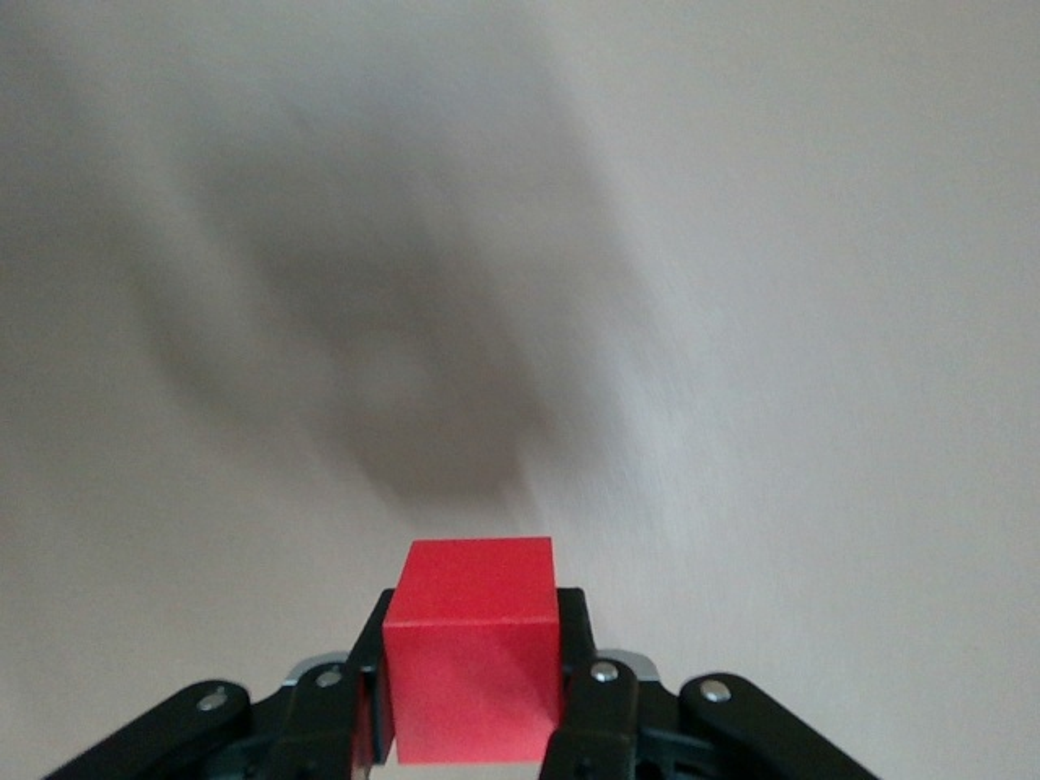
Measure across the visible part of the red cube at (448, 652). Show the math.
Physical size: about 3.4 cm
Edge pixels: (384, 654), (560, 649)
Apparent size = sqrt((560 - 384)^2 + (654 - 649)^2) = 176 px
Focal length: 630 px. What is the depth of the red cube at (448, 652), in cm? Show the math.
Distance = focal length * physical size / apparent size = 630 * 3.4 / 176 = 12.2 cm
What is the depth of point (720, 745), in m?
0.10
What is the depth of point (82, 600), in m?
0.22
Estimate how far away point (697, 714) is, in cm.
10.3
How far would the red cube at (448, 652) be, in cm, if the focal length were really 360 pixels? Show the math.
Distance = focal length * physical size / apparent size = 360 * 3.4 / 176 = 7.0 cm
